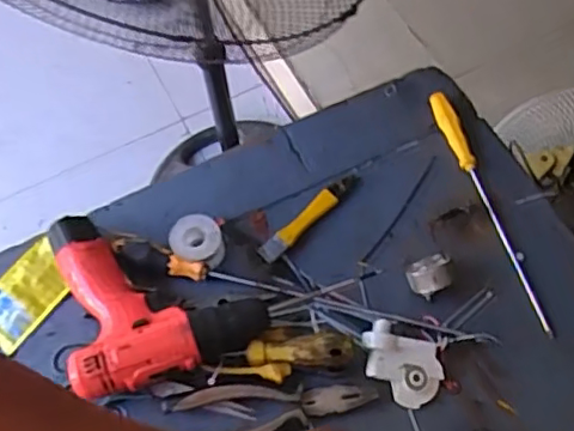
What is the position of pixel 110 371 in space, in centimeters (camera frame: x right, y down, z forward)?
(-15.8, 14.0, 61.1)

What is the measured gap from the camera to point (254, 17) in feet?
2.857

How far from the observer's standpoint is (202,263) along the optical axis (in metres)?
0.705

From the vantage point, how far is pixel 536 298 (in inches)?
27.52

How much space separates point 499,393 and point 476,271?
127 millimetres

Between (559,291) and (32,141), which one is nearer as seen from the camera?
(559,291)

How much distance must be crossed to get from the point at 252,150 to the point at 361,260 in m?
0.190

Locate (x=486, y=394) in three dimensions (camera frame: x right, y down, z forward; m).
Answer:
(0.195, 0.175, 0.656)

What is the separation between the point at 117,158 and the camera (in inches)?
62.43

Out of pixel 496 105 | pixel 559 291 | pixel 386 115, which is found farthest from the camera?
pixel 496 105

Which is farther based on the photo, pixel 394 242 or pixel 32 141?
pixel 32 141

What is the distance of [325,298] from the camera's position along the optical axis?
68.5cm

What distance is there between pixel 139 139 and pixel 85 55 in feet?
0.735

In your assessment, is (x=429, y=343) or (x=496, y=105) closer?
(x=429, y=343)

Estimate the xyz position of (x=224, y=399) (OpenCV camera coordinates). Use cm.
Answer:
(-6.0, 17.5, 64.7)

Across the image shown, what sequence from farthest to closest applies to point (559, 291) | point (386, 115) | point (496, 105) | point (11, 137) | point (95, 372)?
point (11, 137) > point (496, 105) > point (386, 115) > point (559, 291) > point (95, 372)

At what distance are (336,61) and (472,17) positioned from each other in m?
0.304

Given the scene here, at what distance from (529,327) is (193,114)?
113.2 cm

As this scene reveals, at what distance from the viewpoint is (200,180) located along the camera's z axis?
0.788 metres

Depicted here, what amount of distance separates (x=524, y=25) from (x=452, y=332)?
3.127 ft

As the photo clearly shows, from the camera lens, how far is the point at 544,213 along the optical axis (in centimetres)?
73.4

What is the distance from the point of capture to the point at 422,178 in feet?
2.477

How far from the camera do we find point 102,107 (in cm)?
161.6
